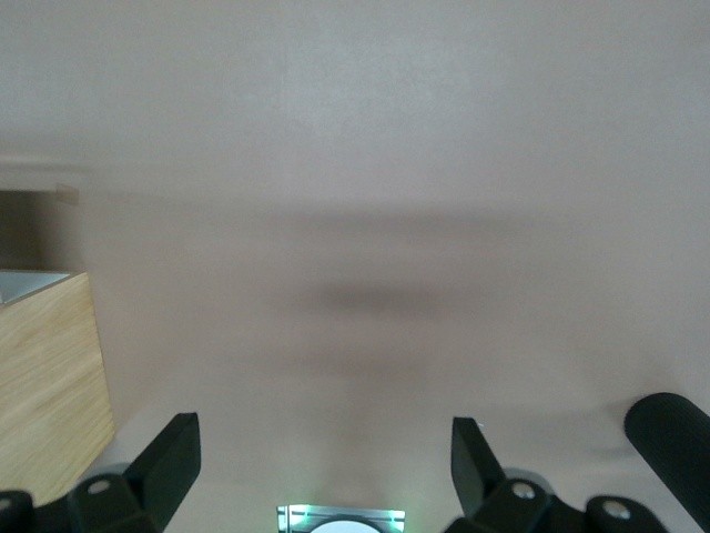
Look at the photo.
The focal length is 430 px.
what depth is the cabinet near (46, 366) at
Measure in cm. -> It's about 49.2 centimetres away.
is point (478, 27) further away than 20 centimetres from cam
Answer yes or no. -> Yes
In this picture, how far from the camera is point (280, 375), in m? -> Roughly 0.588 metres.
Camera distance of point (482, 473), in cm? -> Maybe 11.3 centimetres.
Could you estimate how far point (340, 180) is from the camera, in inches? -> 20.0 inches, roughly.
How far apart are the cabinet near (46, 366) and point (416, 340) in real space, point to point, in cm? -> That's roughly 44.4 centimetres.
